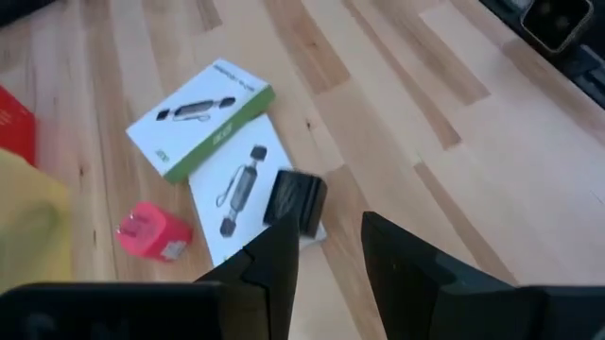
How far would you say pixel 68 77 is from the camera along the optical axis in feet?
1.216

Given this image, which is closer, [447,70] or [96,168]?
[447,70]

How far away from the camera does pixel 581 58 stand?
22.8 centimetres

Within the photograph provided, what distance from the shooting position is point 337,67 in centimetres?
29.1

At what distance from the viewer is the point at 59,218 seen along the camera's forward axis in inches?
10.70

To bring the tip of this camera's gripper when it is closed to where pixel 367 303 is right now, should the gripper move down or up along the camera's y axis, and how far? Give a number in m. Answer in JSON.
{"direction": "down", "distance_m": 0.069}

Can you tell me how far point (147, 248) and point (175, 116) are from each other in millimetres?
118

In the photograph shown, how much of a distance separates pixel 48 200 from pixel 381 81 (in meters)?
0.314

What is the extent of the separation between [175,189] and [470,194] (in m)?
0.241

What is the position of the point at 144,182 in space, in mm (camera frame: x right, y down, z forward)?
(-149, 9, 283)

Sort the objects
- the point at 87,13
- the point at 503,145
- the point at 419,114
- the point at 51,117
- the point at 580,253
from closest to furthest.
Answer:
the point at 580,253 → the point at 503,145 → the point at 419,114 → the point at 51,117 → the point at 87,13

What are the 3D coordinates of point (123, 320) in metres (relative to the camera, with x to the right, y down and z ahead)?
(-0.021, 0.017, 0.036)

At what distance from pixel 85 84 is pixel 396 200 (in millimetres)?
374

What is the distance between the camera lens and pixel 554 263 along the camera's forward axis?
0.193 metres

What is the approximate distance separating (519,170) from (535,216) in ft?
0.114

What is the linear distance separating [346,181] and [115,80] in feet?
0.969

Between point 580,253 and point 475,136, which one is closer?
point 580,253

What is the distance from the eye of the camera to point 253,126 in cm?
26.3

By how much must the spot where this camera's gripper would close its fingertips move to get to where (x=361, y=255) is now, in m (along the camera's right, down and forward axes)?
(0.031, 0.040, 0.109)

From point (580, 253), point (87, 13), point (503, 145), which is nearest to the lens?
point (580, 253)

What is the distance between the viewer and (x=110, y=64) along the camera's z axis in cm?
36.4

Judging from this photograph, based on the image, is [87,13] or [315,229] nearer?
[315,229]

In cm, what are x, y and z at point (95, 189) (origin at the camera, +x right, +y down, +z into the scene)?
(-20.2, 1.6, 29.2)

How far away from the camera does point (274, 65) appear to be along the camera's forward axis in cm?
30.8

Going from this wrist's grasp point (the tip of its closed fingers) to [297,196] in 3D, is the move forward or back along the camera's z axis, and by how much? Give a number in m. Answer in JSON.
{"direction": "forward", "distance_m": 0.085}

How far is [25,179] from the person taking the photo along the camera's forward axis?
25.1 centimetres

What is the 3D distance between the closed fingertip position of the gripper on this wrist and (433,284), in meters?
0.052
